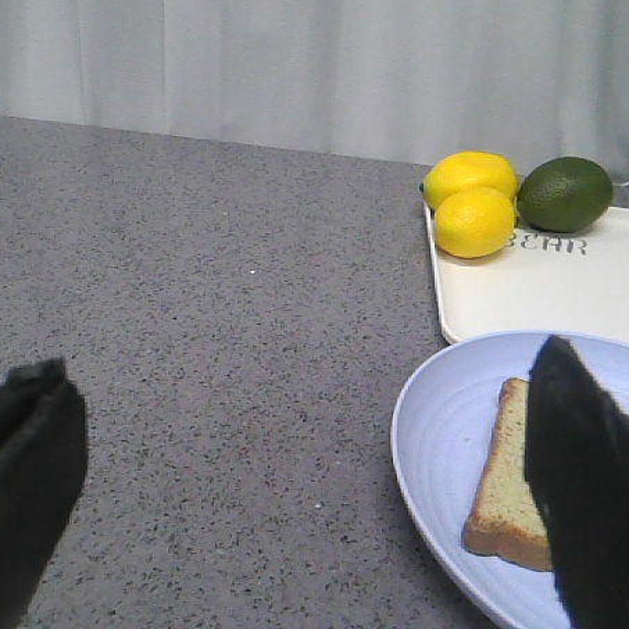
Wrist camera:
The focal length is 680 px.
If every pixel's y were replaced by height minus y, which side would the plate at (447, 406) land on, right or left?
right
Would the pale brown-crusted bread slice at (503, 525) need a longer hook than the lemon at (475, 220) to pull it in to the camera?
no
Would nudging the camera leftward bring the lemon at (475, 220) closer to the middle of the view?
no
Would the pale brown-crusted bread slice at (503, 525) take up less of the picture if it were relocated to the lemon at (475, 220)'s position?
yes
